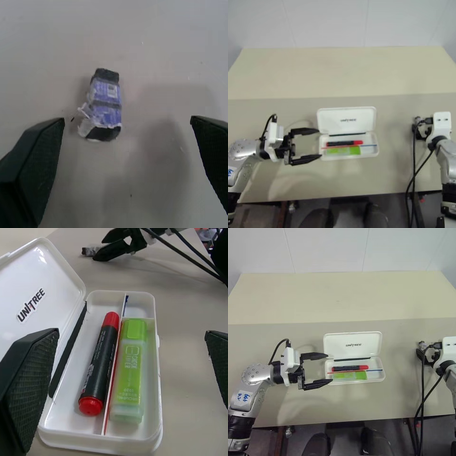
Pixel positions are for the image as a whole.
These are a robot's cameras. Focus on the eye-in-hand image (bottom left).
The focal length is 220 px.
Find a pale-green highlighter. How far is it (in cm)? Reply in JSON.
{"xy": [131, 369], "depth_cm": 17.1}
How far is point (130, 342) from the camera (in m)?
0.198
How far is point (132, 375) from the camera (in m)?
0.166
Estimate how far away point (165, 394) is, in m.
0.171
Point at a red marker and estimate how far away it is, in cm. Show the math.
Location: (99, 364)
Opposite edges: (91, 360), (111, 366)
Apparent size = sqrt((111 - 91)**2 + (366 - 360)**2) = 21 px
Physical size ~ 1.7 cm
Distance from the camera = focal length * physical size / apparent size = 220 * 1.7 / 21 = 17.8 cm
